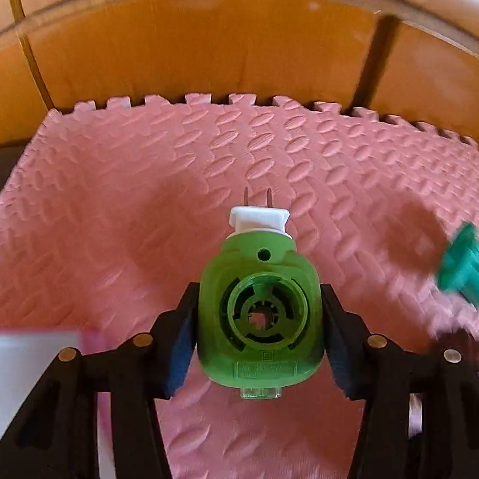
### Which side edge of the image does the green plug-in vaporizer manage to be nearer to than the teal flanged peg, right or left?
left

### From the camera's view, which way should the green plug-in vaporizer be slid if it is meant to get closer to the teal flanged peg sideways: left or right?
right

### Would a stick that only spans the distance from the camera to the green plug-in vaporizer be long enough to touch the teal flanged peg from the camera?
no

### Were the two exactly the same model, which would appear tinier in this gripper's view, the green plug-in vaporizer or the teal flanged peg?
the teal flanged peg

